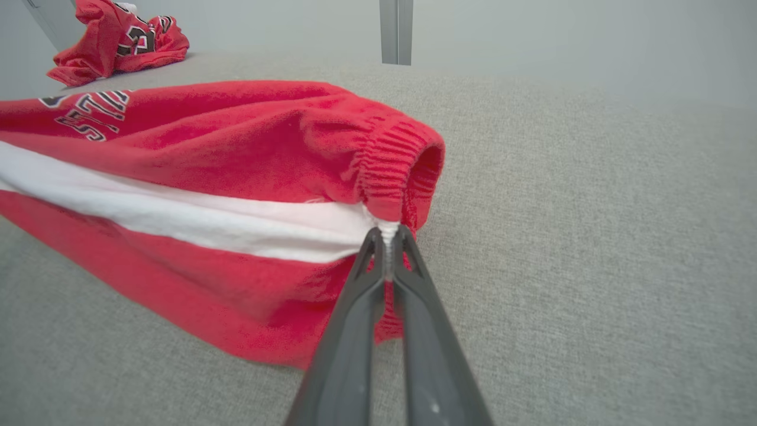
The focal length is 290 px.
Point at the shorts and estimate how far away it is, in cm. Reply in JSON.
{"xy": [207, 136], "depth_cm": 14.1}
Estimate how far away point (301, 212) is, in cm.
13.3
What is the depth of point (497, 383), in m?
0.130
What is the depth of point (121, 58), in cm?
40.2
